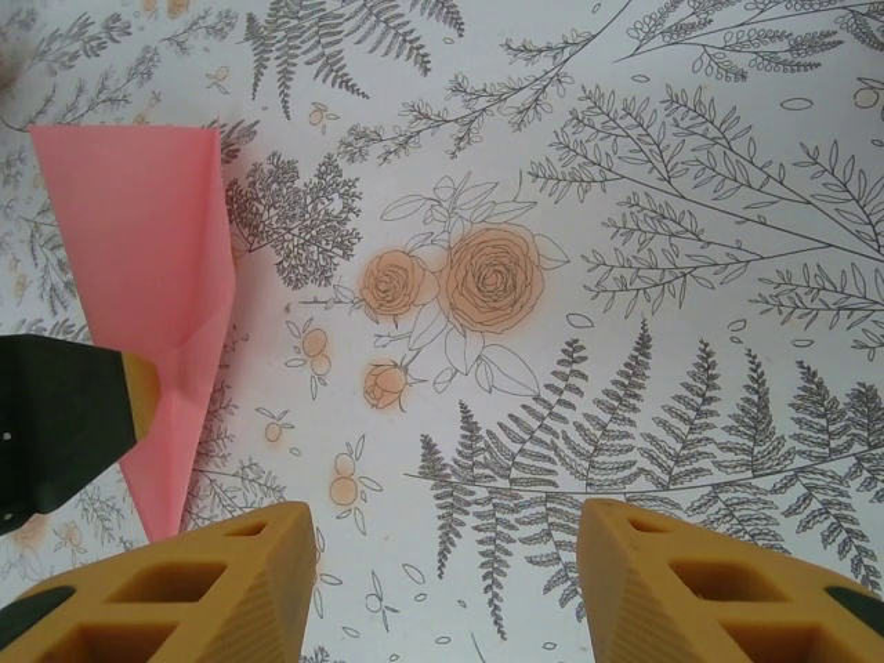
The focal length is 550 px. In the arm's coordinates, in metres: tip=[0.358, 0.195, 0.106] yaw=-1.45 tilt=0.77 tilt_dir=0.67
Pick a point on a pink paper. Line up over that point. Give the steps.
Pink paper: at (140, 270)
Going straight down, the gripper lands at: (576, 481)
Gap right in the image ≈ -0.171 m
Gap up in the image ≈ 0.083 m
Image right, in the arm's axes = (cos(yaw), sin(yaw)) = (cos(-1.45), sin(-1.45)) = (0.121, -0.993)
Image up, in the arm's axes = (-sin(yaw), cos(yaw)) = (0.993, 0.121)
Move = gap right × image right + gap up × image up = -0.171 × (0.121, -0.993) + 0.083 × (0.993, 0.121) = (0.062, 0.180) m
Target = tip + move = (0.358, 0.195) + (0.062, 0.180) = (0.420, 0.375) m
Distance to move = √(0.062² + 0.180²) = 0.190 m
Lined up before moving (within 0.02 m)? 0.190 ≥ 0.02, so no
